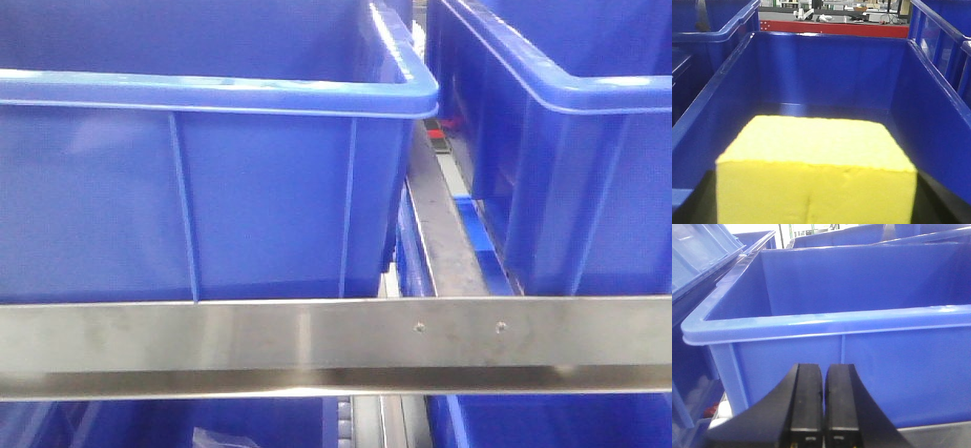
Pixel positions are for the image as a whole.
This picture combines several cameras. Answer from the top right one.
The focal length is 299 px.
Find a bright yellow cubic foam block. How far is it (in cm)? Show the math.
Location: (815, 193)
Edge pixels: (715, 189), (915, 189)
Span in the image = 915 − 715 = 200 px
True span ≈ 5.2 cm
Depth = focal length × true span / span in the image = 299 × 5.2 / 200 = 7.8 cm
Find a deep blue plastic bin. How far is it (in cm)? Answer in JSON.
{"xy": [819, 76], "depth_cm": 67.4}
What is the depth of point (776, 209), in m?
0.08
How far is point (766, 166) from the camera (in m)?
0.07
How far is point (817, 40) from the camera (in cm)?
63.8
